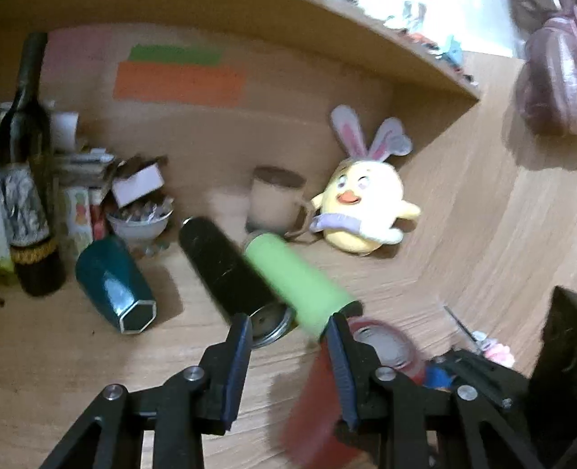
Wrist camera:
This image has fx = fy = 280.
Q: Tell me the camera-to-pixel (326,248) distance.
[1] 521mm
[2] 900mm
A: [1] 521mm
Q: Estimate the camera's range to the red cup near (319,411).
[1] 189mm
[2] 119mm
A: [2] 119mm
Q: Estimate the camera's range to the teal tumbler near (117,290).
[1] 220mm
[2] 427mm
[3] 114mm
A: [1] 220mm
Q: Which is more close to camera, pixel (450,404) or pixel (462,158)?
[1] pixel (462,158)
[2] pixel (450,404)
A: [2] pixel (450,404)
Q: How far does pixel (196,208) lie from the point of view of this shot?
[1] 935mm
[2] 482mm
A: [2] 482mm
